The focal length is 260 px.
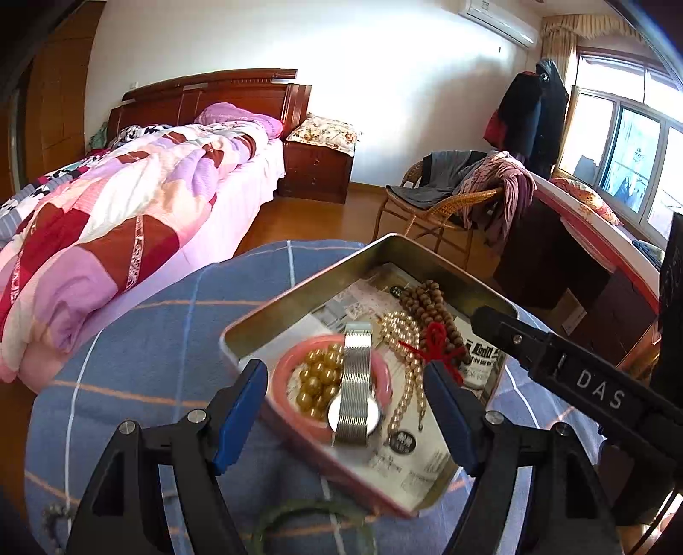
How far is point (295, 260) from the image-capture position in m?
0.27

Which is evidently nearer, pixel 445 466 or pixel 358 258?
pixel 445 466

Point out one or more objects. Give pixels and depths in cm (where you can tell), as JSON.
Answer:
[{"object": "wicker chair", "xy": [444, 209], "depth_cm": 93.6}, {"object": "blue checked tablecloth", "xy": [150, 342], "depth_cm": 15.8}, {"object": "uncovered metal tin", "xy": [299, 295], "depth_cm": 18.4}, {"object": "bed", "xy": [128, 214]}, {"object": "silver mesh watch", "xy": [357, 384]}, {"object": "red knotted cord", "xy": [436, 346]}]

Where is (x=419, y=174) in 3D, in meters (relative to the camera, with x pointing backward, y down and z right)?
(-1.268, -0.643, 0.404)

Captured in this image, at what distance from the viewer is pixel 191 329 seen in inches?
7.03

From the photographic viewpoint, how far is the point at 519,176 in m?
0.81

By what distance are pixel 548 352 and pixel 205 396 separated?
0.19 meters

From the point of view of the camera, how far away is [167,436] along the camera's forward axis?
0.199 ft

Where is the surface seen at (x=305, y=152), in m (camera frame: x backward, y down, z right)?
(-1.690, -1.027, -0.286)

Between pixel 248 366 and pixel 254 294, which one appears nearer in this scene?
pixel 248 366

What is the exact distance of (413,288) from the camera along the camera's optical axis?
0.839ft

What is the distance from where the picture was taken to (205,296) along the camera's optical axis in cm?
20.4

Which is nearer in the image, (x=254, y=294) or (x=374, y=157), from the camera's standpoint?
(x=254, y=294)

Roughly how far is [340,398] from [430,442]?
0.07m

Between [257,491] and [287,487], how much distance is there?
1.8cm

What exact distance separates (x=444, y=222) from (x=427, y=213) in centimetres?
8.4

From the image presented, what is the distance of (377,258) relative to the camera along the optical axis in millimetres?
261

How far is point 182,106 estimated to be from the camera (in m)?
1.43
